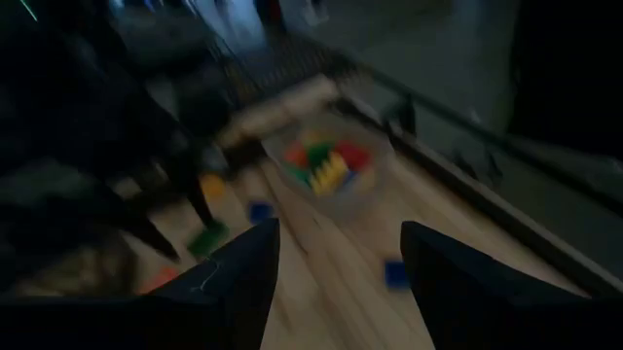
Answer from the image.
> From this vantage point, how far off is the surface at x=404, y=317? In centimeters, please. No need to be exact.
38 centimeters
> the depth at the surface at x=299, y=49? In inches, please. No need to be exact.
116 inches
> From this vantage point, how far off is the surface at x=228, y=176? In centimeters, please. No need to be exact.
62 centimeters
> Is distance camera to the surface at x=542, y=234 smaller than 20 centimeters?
No
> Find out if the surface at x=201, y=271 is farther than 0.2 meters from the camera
No
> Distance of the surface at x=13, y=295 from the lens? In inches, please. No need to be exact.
19 inches
